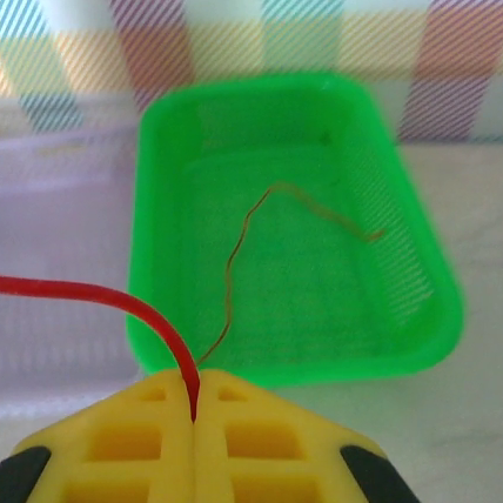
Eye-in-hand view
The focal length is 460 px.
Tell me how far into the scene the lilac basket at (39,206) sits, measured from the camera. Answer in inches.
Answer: 24.2 in
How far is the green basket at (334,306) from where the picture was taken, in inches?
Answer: 18.1 in
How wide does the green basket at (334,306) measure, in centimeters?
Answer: 26.1 cm
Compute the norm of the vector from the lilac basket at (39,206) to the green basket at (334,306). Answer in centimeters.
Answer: 39.1 cm
